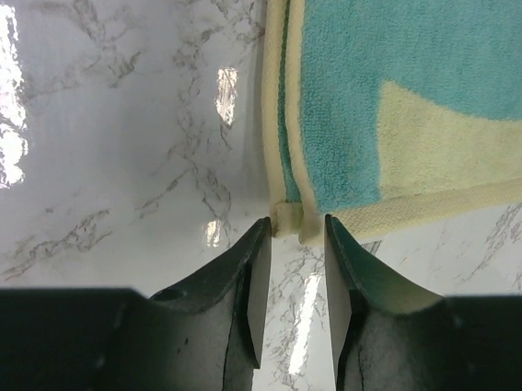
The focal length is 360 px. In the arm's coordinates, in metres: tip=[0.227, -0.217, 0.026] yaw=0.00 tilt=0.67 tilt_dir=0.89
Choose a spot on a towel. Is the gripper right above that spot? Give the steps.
Towel: pixel (426, 93)
Spot straight below the gripper: (284, 216)
Error right in the image ≈ 0.076 m
Error up in the image ≈ 0.048 m
Image right, in the arm's axes = (cos(yaw), sin(yaw)) = (cos(0.00), sin(0.00)) = (1.000, 0.000)
Image up, in the arm's axes = (-sin(yaw), cos(yaw)) = (0.000, 1.000)
Move = error right × image right + error up × image up = 0.076 × (1.000, 0.000) + 0.048 × (0.000, 1.000) = (0.076, 0.048) m
New position = tip + move = (0.227, -0.217) + (0.076, 0.048) = (0.303, -0.169) m
Length of the move = √(0.076² + 0.048²) = 0.090 m
Lined up (within 0.02 m)? 0.090 ≥ 0.02, so no
